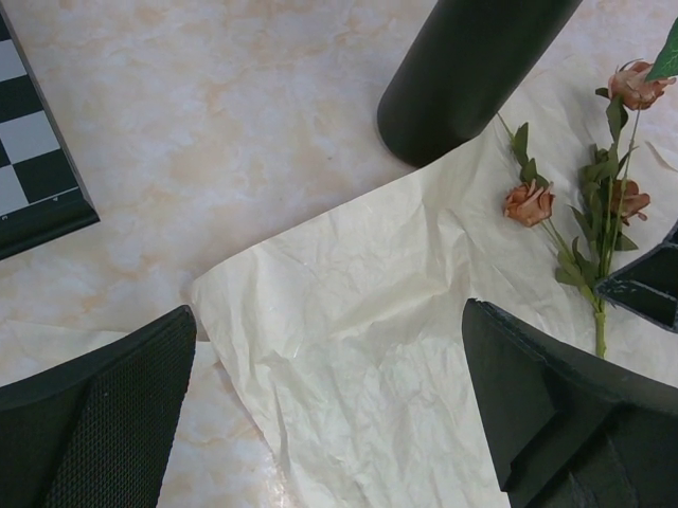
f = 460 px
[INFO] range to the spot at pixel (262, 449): 0.350 metres.
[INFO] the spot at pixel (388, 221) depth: 0.377 metres.
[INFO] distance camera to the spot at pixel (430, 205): 0.396 metres.
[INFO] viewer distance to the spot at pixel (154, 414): 0.111 metres.
